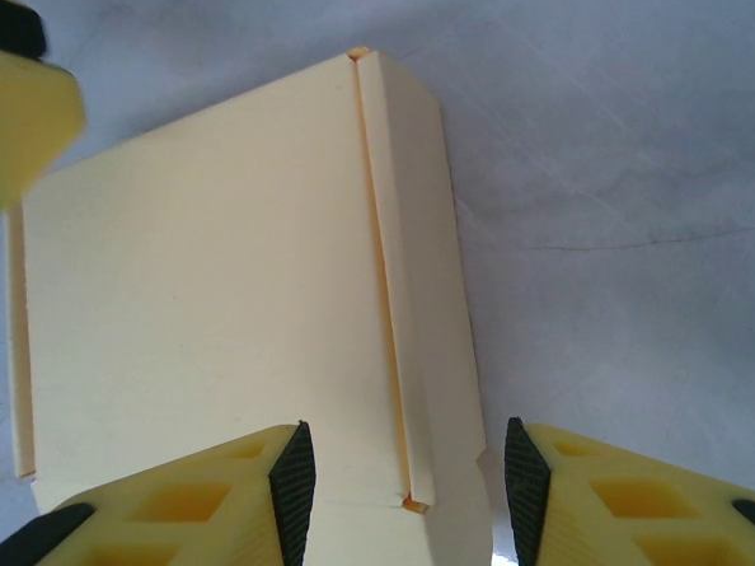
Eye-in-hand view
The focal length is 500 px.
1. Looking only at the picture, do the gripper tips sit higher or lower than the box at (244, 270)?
lower
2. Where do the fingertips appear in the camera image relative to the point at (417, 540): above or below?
above
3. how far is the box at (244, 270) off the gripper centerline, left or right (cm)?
4.1 cm left
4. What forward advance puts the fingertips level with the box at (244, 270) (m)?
approx. 0.044 m
